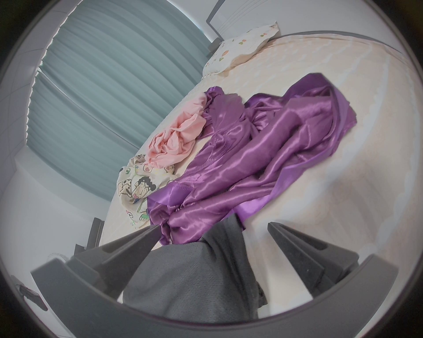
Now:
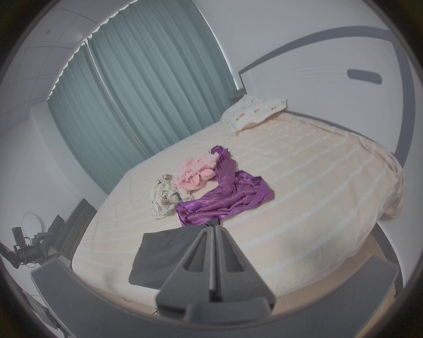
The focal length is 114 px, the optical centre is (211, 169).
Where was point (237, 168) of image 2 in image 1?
[244, 101]
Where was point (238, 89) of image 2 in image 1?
[212, 41]
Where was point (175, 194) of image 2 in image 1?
[142, 180]
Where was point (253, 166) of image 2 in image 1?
[273, 86]
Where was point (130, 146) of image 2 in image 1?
[117, 146]
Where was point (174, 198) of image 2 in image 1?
[143, 189]
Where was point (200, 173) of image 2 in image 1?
[178, 129]
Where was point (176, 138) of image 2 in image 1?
[160, 119]
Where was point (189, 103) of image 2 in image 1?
[162, 76]
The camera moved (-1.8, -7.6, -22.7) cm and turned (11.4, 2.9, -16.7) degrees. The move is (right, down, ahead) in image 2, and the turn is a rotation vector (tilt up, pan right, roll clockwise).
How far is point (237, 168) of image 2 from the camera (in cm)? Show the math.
Match in image 1: (244, 101)
Lens distortion: too large to triangulate
Depth by eye ≈ 48.8 cm
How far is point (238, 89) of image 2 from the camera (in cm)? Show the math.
Match in image 1: (212, 41)
Lens distortion: too large to triangulate
Depth by eye ≈ 137.6 cm
